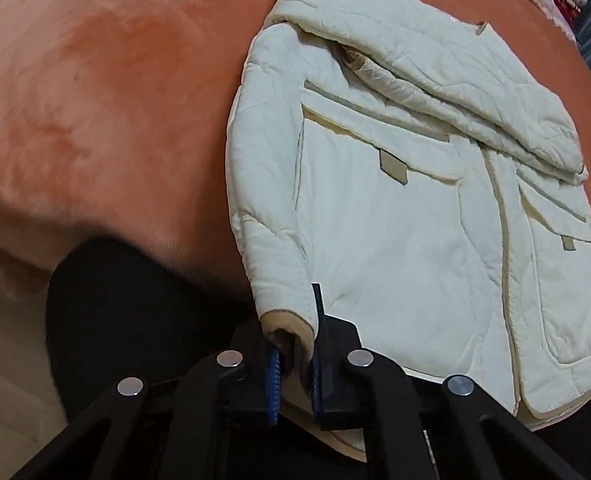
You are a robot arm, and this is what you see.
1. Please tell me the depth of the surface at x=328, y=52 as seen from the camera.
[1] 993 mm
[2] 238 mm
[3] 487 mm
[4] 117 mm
[2] 238 mm
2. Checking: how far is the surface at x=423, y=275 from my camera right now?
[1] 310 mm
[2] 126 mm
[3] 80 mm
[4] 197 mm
[4] 197 mm
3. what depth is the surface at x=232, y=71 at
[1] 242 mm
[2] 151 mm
[1] 242 mm
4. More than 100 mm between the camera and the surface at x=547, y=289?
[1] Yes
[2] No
[1] Yes
